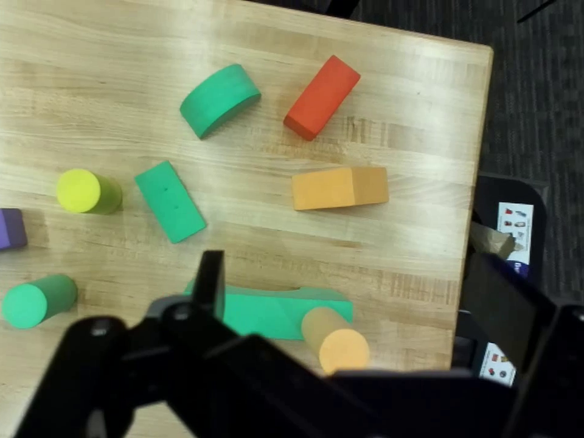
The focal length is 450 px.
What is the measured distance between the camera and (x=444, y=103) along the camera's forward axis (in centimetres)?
49.3

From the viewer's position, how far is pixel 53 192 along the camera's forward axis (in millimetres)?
442

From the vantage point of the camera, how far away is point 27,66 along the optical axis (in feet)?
1.43

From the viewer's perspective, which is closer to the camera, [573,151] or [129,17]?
[129,17]

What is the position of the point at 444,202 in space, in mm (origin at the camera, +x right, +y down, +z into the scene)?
(165, -17, 494)

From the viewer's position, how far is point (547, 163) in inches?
62.32

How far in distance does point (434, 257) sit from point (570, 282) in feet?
4.57

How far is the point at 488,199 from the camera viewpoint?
3.297 ft

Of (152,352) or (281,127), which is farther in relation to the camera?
(281,127)

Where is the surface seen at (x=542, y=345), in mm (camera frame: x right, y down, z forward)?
(54, 28, 100)

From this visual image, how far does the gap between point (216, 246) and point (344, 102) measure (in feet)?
0.67

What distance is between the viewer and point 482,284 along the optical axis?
15.6cm

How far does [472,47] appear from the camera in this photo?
496 mm

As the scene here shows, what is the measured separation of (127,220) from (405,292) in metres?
0.30

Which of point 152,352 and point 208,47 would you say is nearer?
point 152,352

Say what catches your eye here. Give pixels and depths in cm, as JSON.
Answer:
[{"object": "red block", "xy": [322, 98], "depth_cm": 43.5}, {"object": "orange wedge", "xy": [338, 188], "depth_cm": 43.7}, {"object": "green arch", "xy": [265, 312], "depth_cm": 39.1}, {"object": "yellow cylinder", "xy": [86, 191], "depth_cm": 37.5}, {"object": "orange cylinder", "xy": [344, 350], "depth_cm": 32.3}, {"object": "small arch", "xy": [220, 98], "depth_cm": 42.0}]

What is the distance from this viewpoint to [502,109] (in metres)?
1.56

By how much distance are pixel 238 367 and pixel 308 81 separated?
42.5 centimetres
